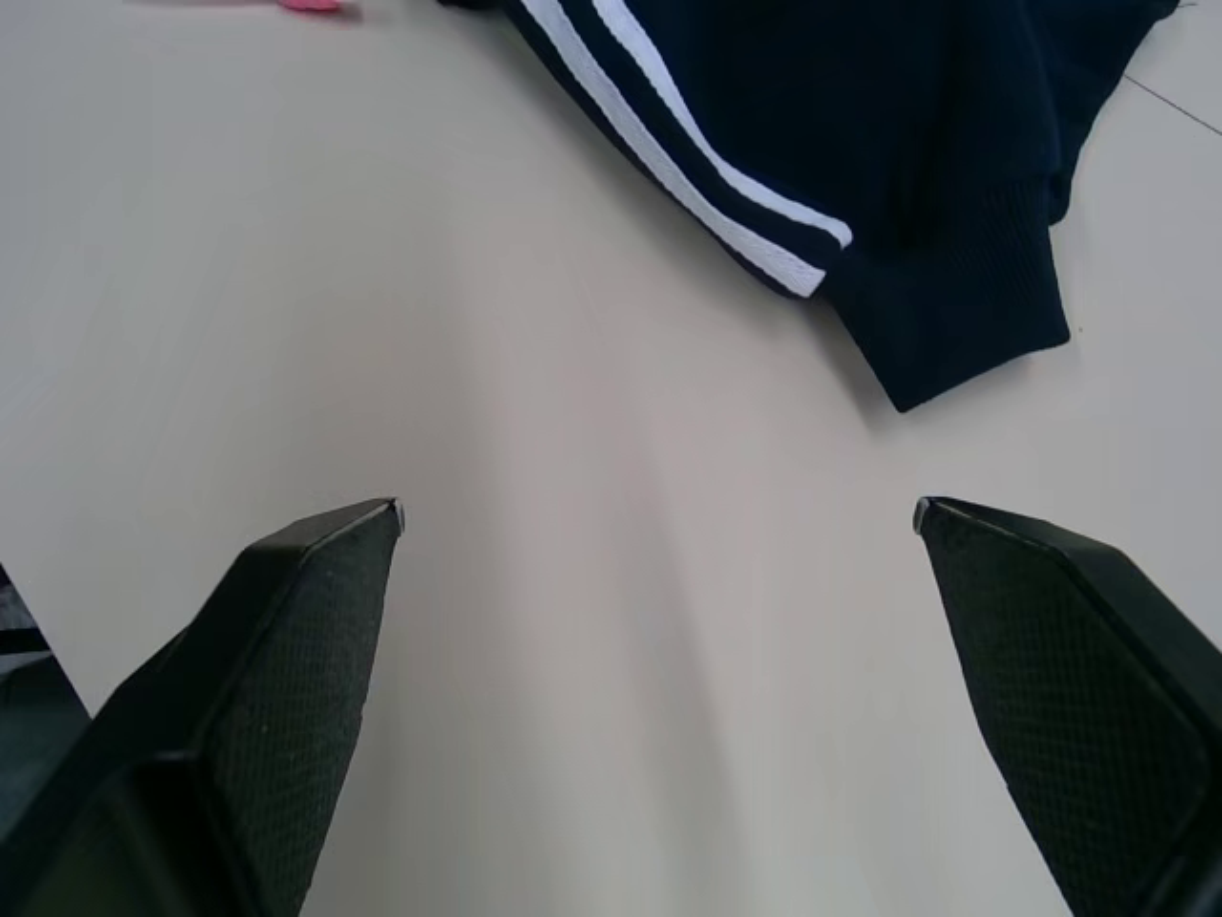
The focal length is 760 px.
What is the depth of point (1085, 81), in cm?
27.3
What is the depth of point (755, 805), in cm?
17.6
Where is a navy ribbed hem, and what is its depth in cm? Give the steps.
Position in the image: (940, 314)
Edge pixels: (854, 339), (1052, 258)
Size in the image = sqrt((1052 - 854)**2 + (339 - 258)**2) = 214 px
True size ~ 5.6 cm
Distance from the camera = focal length * true size / size in the image = 760 * 5.6 / 214 = 19.9 cm
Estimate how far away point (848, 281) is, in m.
0.215
